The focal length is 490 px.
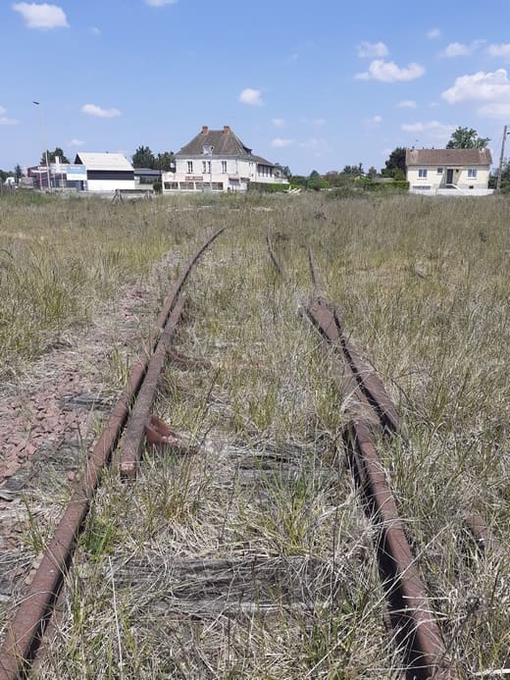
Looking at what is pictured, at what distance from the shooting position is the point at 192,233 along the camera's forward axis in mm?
11430

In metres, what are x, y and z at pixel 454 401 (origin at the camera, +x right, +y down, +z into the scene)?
(1.13, 0.35, 2.79)

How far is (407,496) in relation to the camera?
2014mm

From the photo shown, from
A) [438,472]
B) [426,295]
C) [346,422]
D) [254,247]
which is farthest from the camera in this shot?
[254,247]

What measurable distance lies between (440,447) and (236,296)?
3.42m

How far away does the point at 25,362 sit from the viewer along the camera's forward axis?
3.61 meters

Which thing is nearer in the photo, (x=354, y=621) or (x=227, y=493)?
(x=354, y=621)

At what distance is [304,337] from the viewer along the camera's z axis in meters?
3.82

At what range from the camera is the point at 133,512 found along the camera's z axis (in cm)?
200

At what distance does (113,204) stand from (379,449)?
18.4 meters

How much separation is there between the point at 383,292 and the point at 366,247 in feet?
10.7

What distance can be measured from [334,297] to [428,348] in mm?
1712

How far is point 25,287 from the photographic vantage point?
15.9ft

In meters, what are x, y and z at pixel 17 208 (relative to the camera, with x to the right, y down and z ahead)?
(-8.75, -4.84, 18.17)

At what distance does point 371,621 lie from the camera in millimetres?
1500

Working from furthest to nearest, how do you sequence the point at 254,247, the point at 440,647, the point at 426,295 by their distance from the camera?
the point at 254,247, the point at 426,295, the point at 440,647

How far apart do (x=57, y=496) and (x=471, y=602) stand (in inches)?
64.1

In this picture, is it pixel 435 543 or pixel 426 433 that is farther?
pixel 426 433

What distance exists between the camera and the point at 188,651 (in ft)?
4.76

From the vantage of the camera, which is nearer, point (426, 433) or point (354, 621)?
point (354, 621)

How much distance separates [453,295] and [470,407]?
280 centimetres

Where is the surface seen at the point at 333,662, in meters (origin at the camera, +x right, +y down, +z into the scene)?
(0.22, 0.90, 1.37)

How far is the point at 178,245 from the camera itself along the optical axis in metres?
9.86
